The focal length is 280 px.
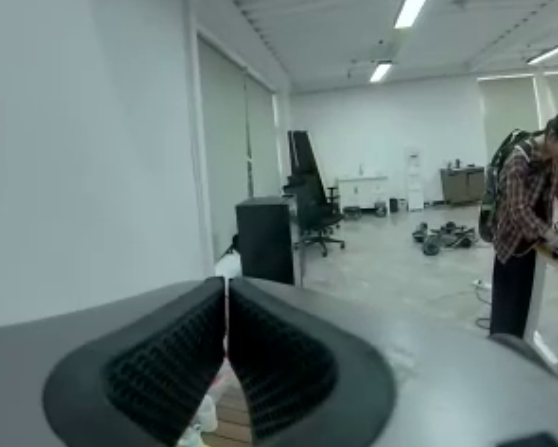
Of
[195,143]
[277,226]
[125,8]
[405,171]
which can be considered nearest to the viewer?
[125,8]

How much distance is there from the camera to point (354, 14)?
257.4 cm

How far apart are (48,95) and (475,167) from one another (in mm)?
6215

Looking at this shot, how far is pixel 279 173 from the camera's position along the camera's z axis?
507.0 cm

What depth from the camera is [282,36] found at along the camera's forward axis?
3062mm

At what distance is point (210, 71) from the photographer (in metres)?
2.42

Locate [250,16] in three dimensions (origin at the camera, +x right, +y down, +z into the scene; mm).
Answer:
(-234, -2125, 2423)

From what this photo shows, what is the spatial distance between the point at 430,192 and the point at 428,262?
2289 mm

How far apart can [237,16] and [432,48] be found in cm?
331.8

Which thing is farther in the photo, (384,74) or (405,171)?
(405,171)

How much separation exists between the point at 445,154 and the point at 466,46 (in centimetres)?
192.6

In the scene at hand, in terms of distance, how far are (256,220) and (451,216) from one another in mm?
4384

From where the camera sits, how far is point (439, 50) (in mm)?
3874

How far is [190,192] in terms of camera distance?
1767 mm

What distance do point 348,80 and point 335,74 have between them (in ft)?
0.99

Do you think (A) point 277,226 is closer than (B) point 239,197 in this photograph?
Yes

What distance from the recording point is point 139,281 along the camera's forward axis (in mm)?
1311

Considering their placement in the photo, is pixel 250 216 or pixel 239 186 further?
pixel 239 186

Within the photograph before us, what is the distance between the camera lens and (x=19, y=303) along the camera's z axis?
0.70 m

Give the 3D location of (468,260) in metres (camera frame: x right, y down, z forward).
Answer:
(2.225, 0.530, 3.266)

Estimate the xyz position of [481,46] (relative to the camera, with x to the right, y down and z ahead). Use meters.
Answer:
(3.524, -2.623, 3.732)

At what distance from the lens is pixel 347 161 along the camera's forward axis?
16.937ft

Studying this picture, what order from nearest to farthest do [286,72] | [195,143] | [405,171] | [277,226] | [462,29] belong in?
1. [195,143]
2. [277,226]
3. [462,29]
4. [286,72]
5. [405,171]
